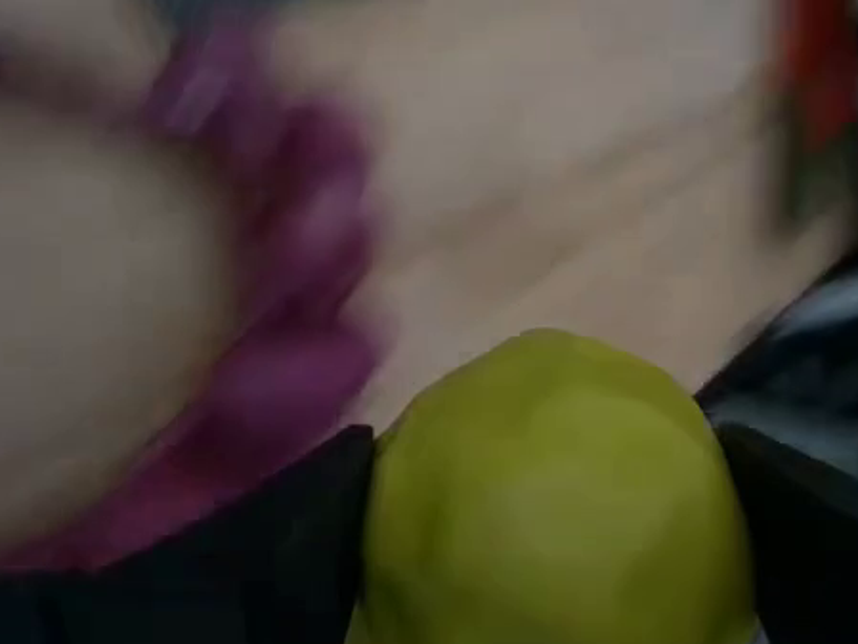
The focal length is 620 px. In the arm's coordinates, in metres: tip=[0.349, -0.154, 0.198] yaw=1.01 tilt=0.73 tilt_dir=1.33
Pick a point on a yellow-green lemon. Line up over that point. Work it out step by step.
Yellow-green lemon: at (543, 507)
Going straight down, the gripper lands at: (265, 365)
Gap right in the image ≈ -0.021 m, ignoring height (the point only appears right of the landing spot because of the viewpoint)
Gap up in the image ≈ 0.002 m
Image right, in the arm's axes = (cos(yaw), sin(yaw)) = (cos(1.01), sin(1.01)) = (0.532, 0.847)
Image up, in the arm's axes = (-sin(yaw), cos(yaw)) = (-0.847, 0.532)
Move = gap right × image right + gap up × image up = -0.021 × (0.532, 0.847) + 0.002 × (-0.847, 0.532) = (-0.013, -0.017) m
Target = tip + move = (0.349, -0.154) + (-0.013, -0.017) = (0.336, -0.171) m
Distance to move = √((-0.013)² + (-0.017)²) = 0.021 m
Lined up to begin with (within 0.02 m)? 0.021 ≥ 0.02, so no
